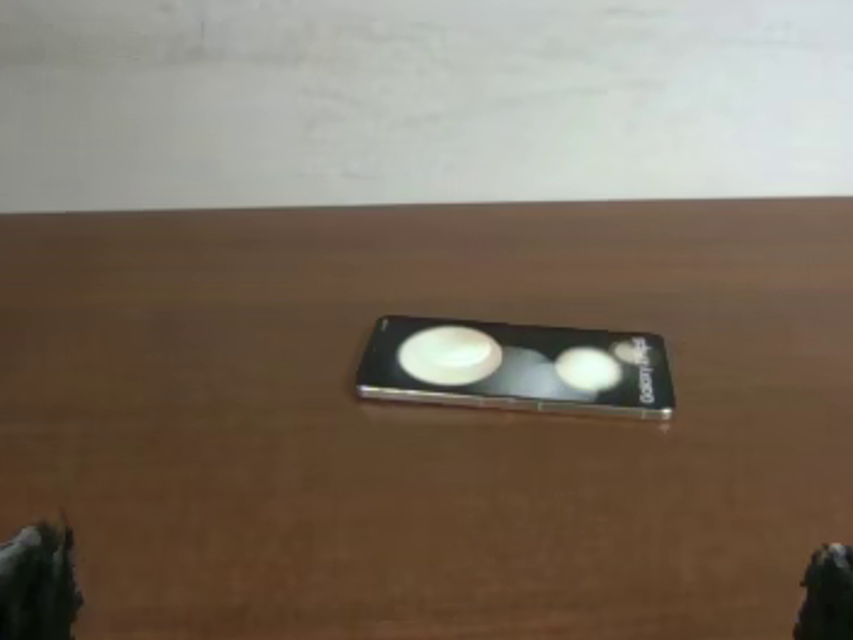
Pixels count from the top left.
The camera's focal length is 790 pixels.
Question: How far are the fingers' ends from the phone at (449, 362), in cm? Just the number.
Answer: 34.4

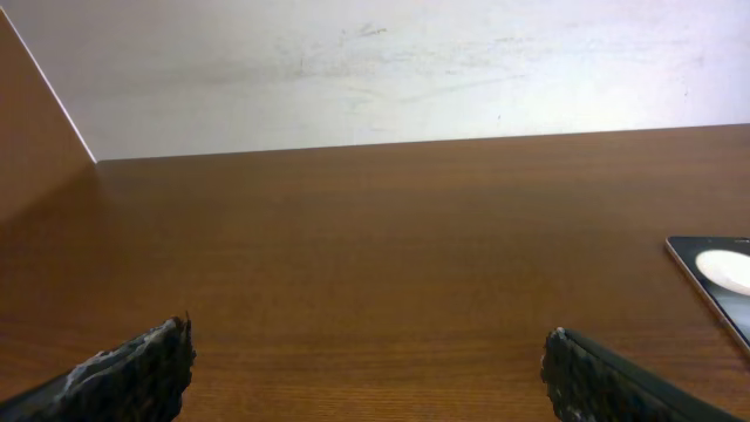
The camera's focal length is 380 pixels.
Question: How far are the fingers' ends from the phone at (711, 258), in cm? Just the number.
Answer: 38.5

